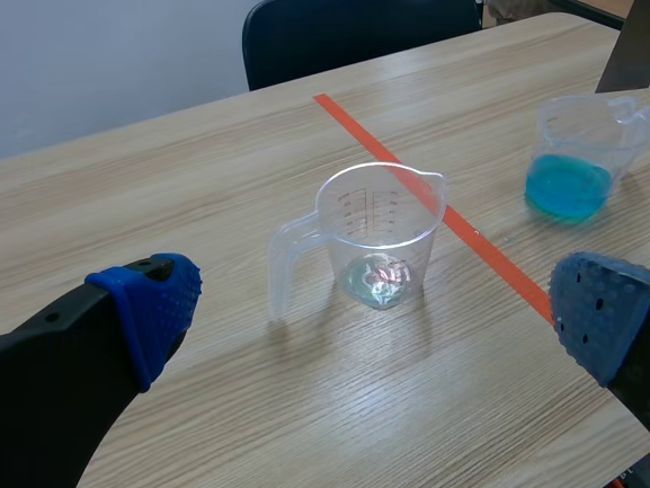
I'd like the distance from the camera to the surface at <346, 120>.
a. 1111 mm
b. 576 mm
b
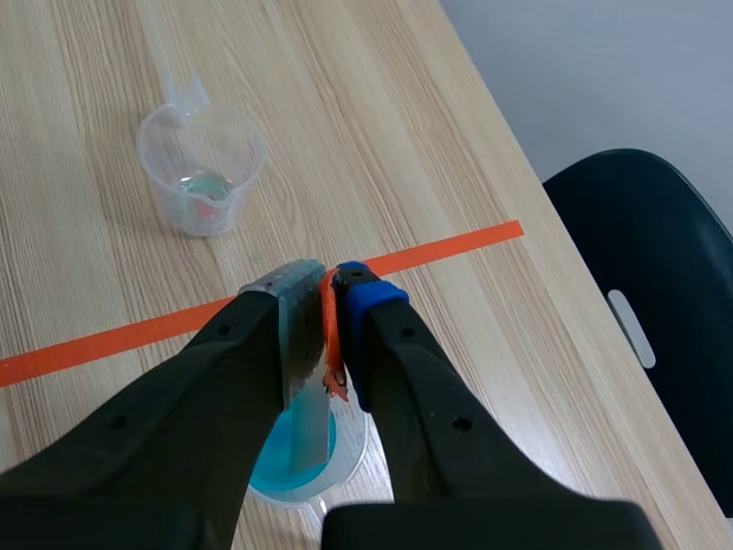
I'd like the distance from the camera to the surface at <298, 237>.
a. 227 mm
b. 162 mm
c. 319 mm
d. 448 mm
d
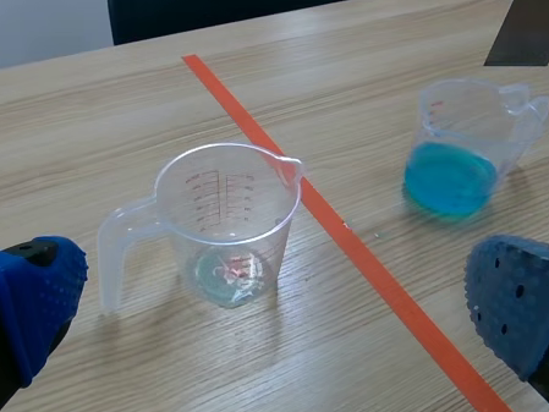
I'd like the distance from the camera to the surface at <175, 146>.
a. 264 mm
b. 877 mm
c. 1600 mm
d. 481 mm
d
